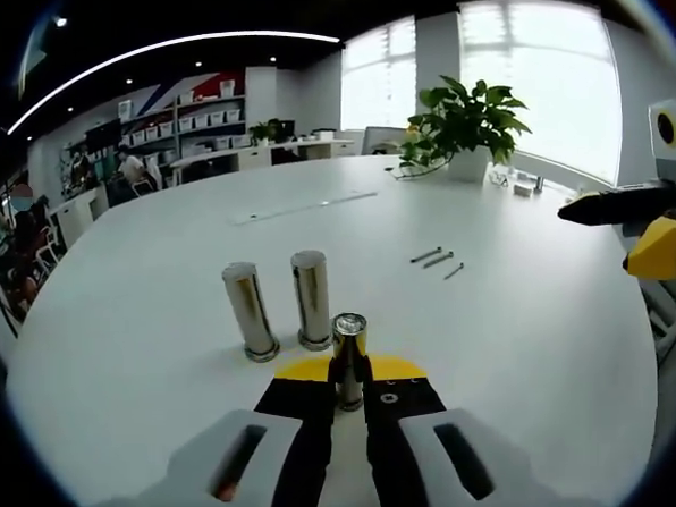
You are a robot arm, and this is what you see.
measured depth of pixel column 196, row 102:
3.47 meters
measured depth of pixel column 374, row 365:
0.09 meters
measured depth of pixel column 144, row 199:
0.61 meters
